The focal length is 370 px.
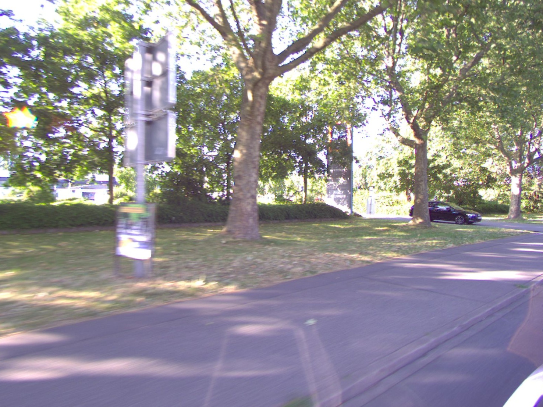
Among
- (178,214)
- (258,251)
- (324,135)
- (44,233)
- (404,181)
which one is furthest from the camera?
(404,181)

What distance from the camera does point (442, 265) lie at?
8.65m

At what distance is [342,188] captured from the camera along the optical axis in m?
29.5

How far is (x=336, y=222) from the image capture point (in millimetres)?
21445

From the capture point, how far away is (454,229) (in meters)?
18.3

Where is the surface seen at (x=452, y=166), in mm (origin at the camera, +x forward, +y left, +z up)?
(42428, -20066, 4013)

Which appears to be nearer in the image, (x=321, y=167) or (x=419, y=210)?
(x=419, y=210)

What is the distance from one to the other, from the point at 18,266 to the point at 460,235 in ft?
50.1

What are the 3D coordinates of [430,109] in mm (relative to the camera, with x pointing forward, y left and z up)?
(17457, -7292, 4182)

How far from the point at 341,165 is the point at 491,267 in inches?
708

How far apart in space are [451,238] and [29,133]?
17.7 meters

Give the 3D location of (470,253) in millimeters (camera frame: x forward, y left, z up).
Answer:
(10708, -5551, -1333)

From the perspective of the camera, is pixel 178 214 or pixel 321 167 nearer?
pixel 178 214

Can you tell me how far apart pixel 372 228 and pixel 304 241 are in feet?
26.9

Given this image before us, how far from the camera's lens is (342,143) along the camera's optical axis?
24.7m

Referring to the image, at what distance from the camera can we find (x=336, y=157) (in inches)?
1035

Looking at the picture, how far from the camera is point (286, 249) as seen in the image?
31.0ft

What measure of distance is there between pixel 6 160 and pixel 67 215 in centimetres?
621

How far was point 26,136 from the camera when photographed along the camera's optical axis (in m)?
17.0

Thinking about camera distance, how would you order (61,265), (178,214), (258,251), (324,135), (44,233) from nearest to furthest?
(61,265)
(258,251)
(44,233)
(178,214)
(324,135)

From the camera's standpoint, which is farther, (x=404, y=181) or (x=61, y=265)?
(x=404, y=181)

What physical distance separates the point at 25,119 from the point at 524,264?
67.3 ft

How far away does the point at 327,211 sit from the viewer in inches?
1020
